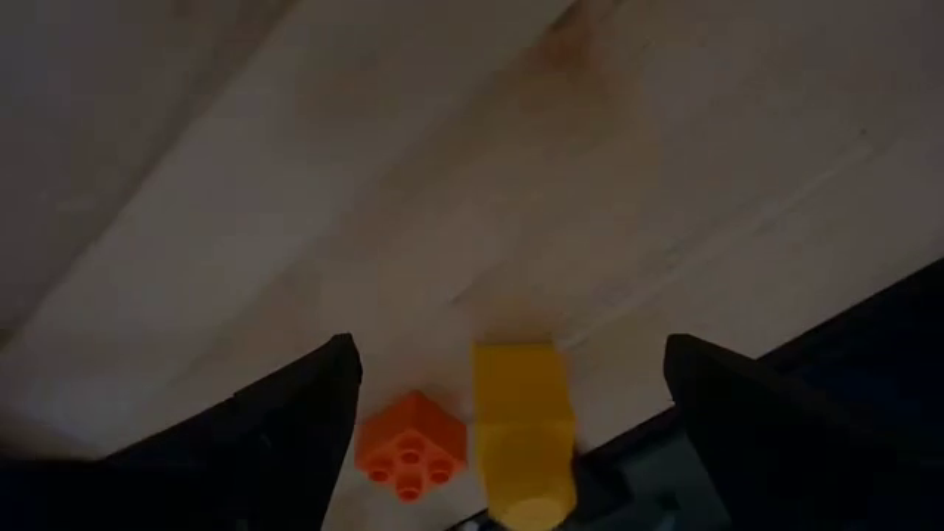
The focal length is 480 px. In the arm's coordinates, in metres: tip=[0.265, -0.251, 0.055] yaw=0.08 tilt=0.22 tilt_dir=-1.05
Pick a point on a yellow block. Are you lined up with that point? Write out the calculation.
Yellow block: pixel (522, 427)
Where the gripper would land: (491, 242)
Offset right in the image ~ 0.006 m
Offset up in the image ~ -0.046 m
Image right, in the arm's axes = (cos(yaw), sin(yaw)) = (cos(0.08), sin(0.08)) = (0.997, 0.080)
Image up, in the arm's axes = (-sin(yaw), cos(yaw)) = (-0.080, 0.997)
Move = offset right * image right + offset up * image up = 0.006 * (0.997, 0.080) + (-0.046) * (-0.080, 0.997) = (0.010, -0.045) m
Target = tip + move = (0.265, -0.251) + (0.010, -0.045) = (0.275, -0.296) m
Distance to move = sqrt(0.010**2 + (-0.045)**2) = 0.046 m
Lined up (within 0.02 m)? 0.046 >= 0.02, so no
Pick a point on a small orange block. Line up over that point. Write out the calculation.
Small orange block: pixel (413, 446)
Where the gripper would land: (491, 242)
Offset right in the image ~ -0.030 m
Offset up in the image ~ -0.073 m
Image right, in the arm's axes = (cos(yaw), sin(yaw)) = (cos(0.08), sin(0.08)) = (0.997, 0.080)
Image up, in the arm's axes = (-sin(yaw), cos(yaw)) = (-0.080, 0.997)
Move = offset right * image right + offset up * image up = -0.030 * (0.997, 0.080) + (-0.073) * (-0.080, 0.997) = (-0.024, -0.075) m
Target = tip + move = (0.265, -0.251) + (-0.024, -0.075) = (0.241, -0.326) m
Distance to move = sqrt((-0.024)**2 + (-0.075)**2) = 0.079 m
Lined up before the move (within 0.02 m)? 0.079 >= 0.02, so no
